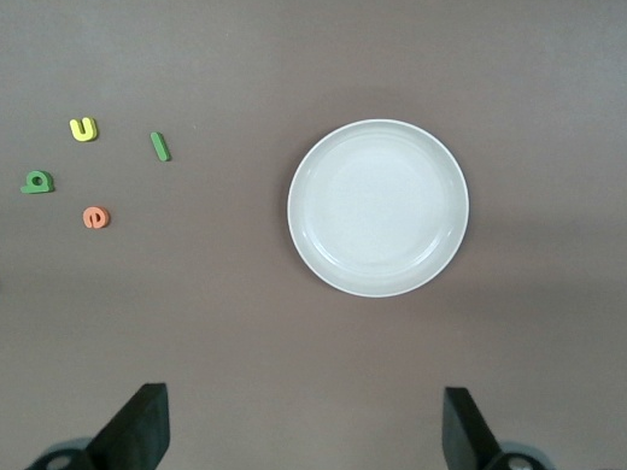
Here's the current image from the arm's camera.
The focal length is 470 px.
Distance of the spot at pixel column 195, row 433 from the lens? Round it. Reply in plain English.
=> Judging by eye, the spot at pixel column 195, row 433 is 62 cm from the camera.
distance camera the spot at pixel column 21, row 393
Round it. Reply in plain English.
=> The camera is separated from the spot at pixel column 21, row 393 by 61 cm.
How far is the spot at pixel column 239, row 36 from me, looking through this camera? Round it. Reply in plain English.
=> Measured from the camera, the spot at pixel column 239, row 36 is 49 cm away.
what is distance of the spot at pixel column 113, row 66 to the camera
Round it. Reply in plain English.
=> The distance between the lens and the spot at pixel column 113, row 66 is 51 cm.
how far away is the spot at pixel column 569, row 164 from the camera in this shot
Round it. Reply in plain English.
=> The spot at pixel column 569, row 164 sits 51 cm from the camera.
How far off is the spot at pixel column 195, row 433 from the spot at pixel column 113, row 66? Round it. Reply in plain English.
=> The 3D distance between the spot at pixel column 113, row 66 and the spot at pixel column 195, row 433 comes to 46 cm.
